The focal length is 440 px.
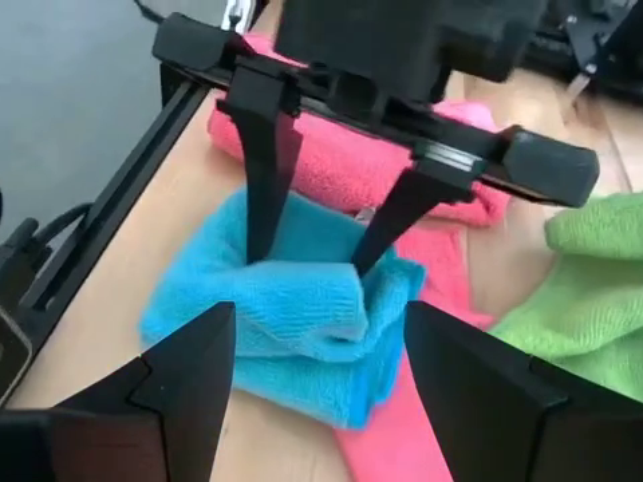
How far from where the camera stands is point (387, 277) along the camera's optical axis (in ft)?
0.709

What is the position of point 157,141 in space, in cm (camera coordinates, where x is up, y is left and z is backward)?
(6.4, 10.5, -27.1)

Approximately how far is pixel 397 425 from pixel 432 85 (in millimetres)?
138

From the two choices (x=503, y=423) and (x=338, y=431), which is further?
(x=338, y=431)

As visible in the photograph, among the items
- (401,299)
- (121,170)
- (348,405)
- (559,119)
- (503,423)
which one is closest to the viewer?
(503,423)

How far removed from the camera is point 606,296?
23.8cm

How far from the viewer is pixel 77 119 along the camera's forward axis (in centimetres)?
129.7

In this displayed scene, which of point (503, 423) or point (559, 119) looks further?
point (559, 119)

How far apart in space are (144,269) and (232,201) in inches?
2.26

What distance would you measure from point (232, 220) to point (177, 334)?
0.434 feet

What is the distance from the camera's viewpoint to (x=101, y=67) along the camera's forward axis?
1468mm

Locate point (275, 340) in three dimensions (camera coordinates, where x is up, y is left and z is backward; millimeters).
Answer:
(-39, 19, -171)

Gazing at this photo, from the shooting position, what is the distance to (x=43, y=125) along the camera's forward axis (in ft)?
4.106

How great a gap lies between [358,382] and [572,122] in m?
0.346

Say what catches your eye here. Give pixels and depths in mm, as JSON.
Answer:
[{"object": "blue towel", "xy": [310, 287], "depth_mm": 164}, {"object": "black frame rail", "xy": [117, 201], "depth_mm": 237}]

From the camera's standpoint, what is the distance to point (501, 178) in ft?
0.546

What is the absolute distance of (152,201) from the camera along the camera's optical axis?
243 mm

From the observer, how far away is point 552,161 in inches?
6.29
